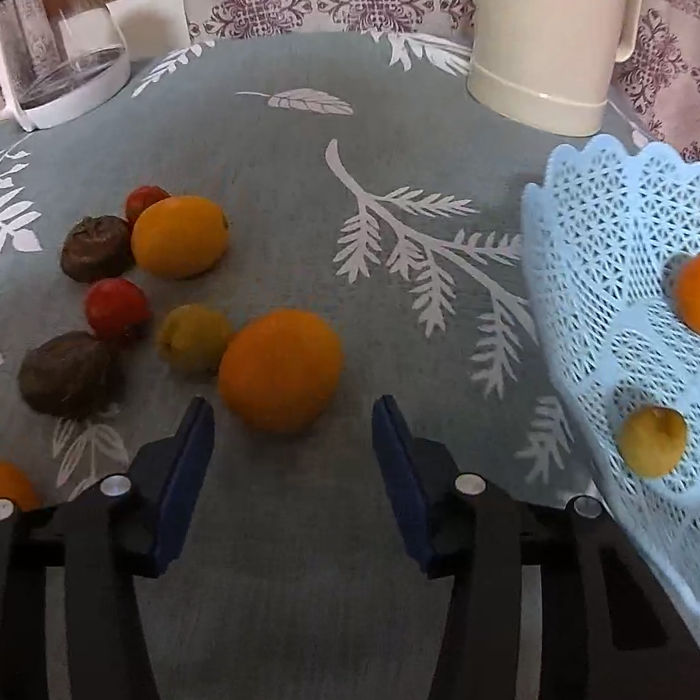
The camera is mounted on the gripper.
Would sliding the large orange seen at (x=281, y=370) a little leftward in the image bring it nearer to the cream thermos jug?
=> no
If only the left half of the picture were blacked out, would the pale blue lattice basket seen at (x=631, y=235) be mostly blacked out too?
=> no
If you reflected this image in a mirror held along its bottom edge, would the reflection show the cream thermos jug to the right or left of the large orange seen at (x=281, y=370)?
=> right
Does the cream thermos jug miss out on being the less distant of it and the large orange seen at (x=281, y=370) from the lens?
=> yes
